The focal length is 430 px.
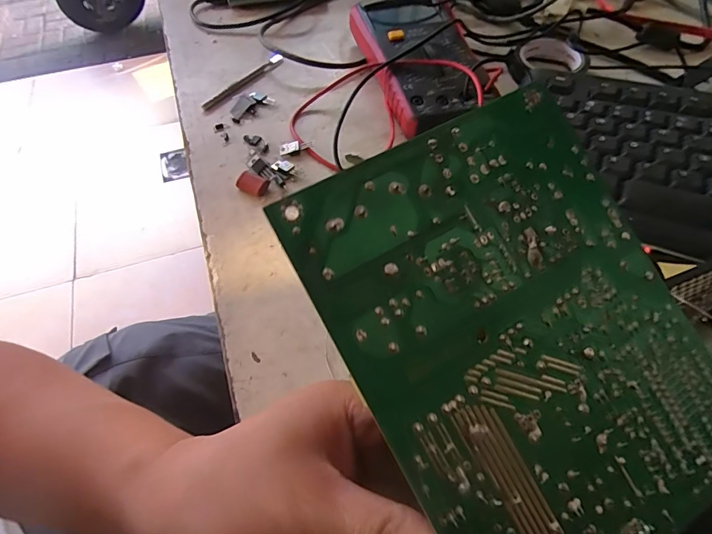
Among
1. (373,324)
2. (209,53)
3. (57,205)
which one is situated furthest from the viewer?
(57,205)

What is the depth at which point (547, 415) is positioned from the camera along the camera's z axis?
0.132 meters

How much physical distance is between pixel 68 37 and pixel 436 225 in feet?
6.611

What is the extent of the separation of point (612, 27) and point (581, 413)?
0.434m

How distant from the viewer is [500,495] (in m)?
0.125

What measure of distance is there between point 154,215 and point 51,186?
0.511 metres

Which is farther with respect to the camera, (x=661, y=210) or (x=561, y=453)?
(x=661, y=210)

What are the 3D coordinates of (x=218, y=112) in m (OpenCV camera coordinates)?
(-0.113, -0.126, 0.340)

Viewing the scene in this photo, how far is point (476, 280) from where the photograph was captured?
134 mm

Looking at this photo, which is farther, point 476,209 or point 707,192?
point 707,192

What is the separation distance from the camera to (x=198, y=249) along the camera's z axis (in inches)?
45.46

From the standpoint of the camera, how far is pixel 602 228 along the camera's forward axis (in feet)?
0.484

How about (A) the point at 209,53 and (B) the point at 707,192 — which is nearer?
(B) the point at 707,192

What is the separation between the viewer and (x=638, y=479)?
0.446ft

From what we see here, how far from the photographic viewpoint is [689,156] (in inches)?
10.78

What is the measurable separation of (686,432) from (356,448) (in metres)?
0.106

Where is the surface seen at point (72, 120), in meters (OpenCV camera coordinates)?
(-0.961, -0.497, 1.390)

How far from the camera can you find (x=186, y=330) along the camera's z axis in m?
0.522

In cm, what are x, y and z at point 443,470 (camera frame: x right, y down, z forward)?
(2.4, 5.6, 12.2)

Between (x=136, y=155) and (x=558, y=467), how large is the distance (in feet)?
4.937

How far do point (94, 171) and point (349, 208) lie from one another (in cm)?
155.7

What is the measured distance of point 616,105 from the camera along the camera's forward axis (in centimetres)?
30.8

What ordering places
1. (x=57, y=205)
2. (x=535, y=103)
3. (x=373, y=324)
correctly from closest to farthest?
1. (x=373, y=324)
2. (x=535, y=103)
3. (x=57, y=205)
